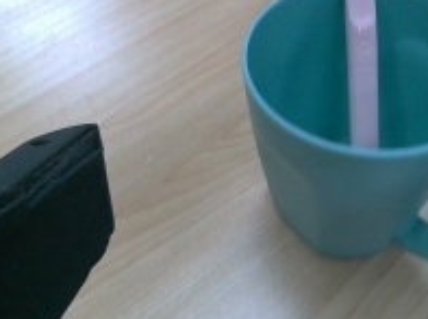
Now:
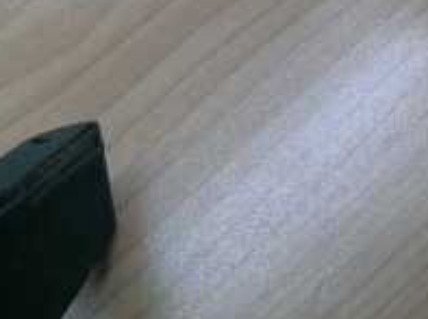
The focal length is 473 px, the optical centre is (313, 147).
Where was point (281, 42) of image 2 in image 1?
out of view
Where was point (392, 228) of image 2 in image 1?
out of view
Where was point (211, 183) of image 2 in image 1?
out of view
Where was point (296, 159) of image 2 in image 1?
out of view
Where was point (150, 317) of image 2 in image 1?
out of view
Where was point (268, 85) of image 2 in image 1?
out of view
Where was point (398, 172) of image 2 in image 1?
out of view
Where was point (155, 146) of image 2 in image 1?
out of view
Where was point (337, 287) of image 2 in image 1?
out of view
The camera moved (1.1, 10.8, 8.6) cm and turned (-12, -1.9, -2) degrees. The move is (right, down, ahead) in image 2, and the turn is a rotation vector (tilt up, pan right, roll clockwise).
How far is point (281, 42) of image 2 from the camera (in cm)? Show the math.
Match in image 1: out of view, so can't triangulate
Depth by eye ~ 11.4 cm
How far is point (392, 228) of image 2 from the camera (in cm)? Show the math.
Match in image 1: out of view, so can't triangulate
Depth by eye ~ 9.7 cm
